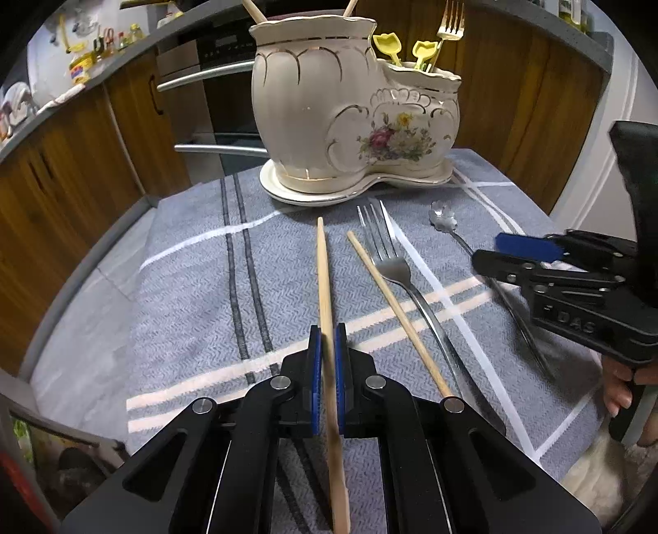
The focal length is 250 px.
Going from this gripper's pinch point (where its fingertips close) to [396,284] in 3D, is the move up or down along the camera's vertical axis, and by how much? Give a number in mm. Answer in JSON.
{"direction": "up", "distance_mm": 26}

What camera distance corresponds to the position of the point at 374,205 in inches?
8.48

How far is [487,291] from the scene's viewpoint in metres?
0.16

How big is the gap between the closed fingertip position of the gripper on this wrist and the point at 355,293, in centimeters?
4.0

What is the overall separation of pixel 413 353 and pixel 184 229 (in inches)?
8.13

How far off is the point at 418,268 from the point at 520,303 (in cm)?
8.8

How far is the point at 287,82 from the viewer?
0.382 feet

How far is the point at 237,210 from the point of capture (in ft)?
0.69

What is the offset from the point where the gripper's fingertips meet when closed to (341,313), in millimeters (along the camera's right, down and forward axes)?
(8, -9, 21)

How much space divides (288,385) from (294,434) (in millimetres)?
17

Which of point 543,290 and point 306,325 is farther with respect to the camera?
point 306,325

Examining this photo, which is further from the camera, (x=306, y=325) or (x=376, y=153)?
(x=376, y=153)

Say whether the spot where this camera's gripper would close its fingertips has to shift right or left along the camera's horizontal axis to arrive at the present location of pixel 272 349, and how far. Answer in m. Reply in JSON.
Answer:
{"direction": "left", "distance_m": 0.032}

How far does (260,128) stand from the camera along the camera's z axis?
0.511 ft

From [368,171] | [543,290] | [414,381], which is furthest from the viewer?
[368,171]

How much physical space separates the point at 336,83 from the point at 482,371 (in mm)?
191

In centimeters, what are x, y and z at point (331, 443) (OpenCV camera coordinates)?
(0.1, 7.4, 9.1)

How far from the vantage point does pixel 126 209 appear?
92.7 cm

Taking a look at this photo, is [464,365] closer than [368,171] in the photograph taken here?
Yes

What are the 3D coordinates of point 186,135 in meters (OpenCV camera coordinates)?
(-0.444, -0.422, 0.610)

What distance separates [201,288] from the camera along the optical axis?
0.16 metres

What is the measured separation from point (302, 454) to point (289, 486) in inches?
0.79

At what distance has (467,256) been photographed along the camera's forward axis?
0.18m

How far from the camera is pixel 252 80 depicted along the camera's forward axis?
12.9cm

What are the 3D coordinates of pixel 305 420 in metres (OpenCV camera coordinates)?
(-0.007, 0.045, 0.066)

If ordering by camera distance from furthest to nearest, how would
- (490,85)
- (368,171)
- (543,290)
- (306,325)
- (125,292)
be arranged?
(125,292), (490,85), (368,171), (306,325), (543,290)

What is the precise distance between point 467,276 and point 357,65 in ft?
0.53
